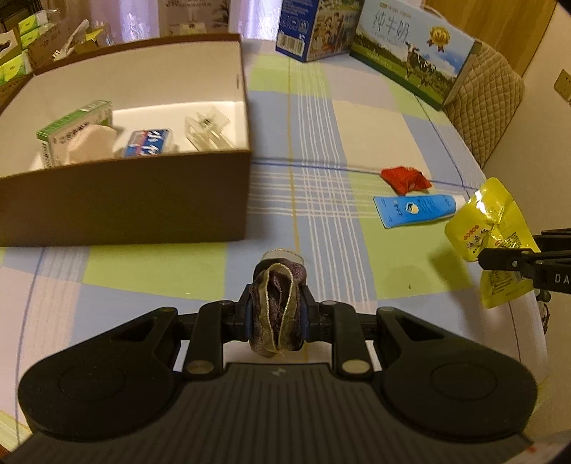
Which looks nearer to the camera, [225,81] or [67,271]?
[67,271]

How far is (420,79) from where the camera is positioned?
45.9cm

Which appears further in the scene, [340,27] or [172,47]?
[340,27]

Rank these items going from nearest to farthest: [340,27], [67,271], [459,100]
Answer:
1. [67,271]
2. [340,27]
3. [459,100]

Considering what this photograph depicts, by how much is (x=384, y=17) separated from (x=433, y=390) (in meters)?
0.658

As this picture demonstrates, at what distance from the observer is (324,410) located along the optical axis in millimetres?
46

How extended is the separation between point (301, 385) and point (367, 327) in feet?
0.149

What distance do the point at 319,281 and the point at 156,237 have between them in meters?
0.156

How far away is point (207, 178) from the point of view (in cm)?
17.1

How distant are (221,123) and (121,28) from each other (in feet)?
4.893

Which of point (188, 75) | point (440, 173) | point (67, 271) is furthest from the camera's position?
point (440, 173)

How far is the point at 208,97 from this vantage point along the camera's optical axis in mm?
354

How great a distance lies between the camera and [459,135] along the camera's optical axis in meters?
0.438

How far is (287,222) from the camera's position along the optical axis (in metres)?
0.271

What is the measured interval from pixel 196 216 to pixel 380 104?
40.7 centimetres

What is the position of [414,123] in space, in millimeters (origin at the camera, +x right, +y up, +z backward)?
(251, 190, -421)

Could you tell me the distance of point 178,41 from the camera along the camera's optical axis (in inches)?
10.45

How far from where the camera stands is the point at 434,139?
408 mm

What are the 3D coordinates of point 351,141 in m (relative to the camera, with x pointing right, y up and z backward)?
(0.104, 0.122, -0.358)

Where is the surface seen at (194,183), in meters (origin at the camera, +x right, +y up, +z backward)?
(-0.057, 0.029, -0.174)

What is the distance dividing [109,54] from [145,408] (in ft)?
1.302

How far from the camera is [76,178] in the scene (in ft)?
0.469

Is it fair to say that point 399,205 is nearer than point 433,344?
No
